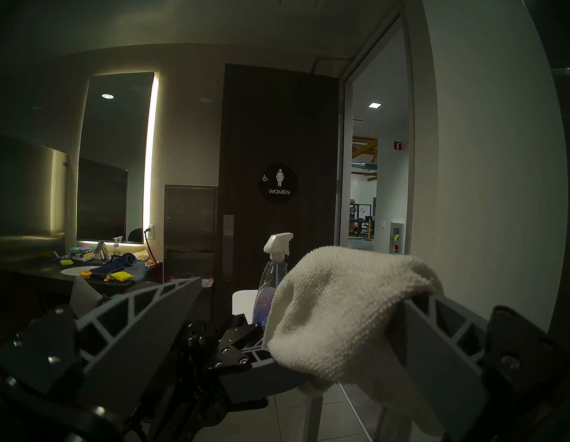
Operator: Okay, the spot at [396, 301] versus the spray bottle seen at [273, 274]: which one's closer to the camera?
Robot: The spot at [396, 301] is closer to the camera.
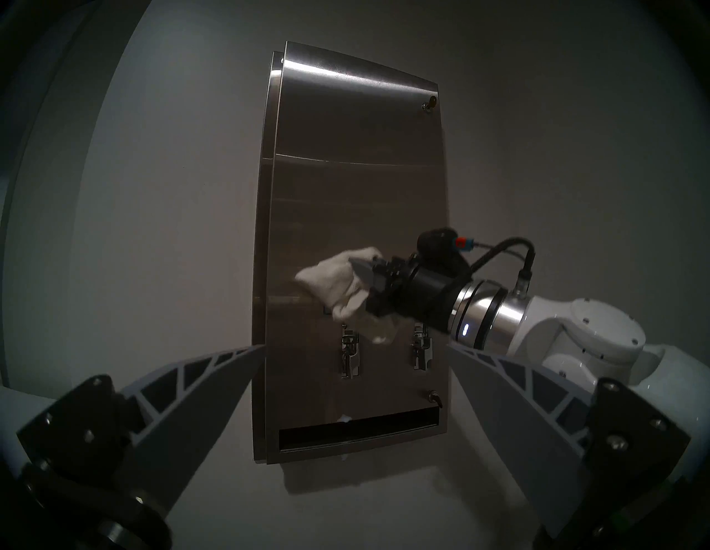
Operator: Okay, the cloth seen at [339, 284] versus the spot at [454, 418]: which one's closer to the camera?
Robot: The cloth seen at [339, 284] is closer to the camera.
